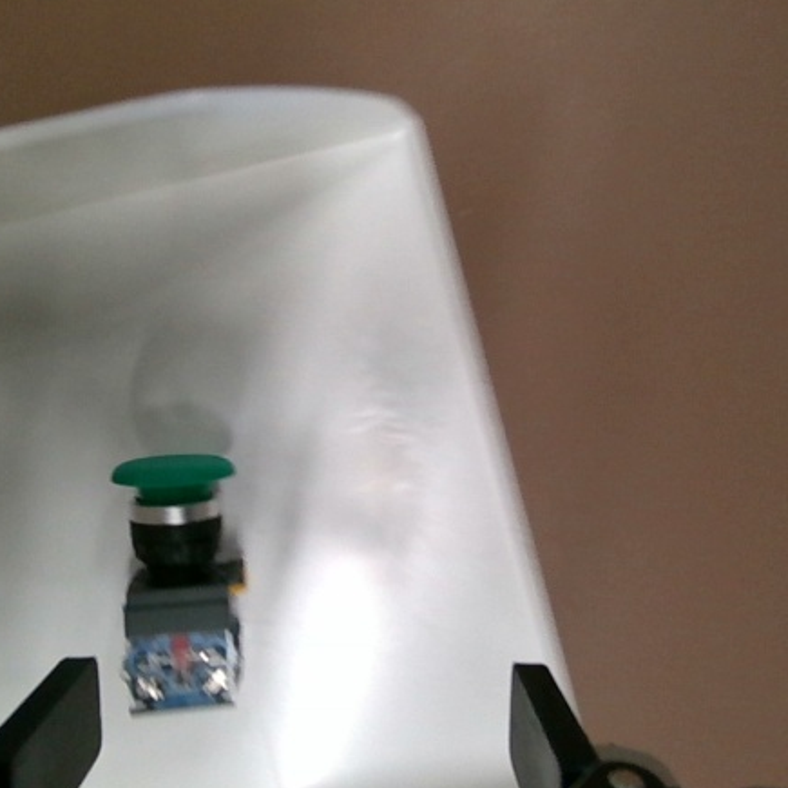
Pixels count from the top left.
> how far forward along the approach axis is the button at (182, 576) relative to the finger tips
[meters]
0.066
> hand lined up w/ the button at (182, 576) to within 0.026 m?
no
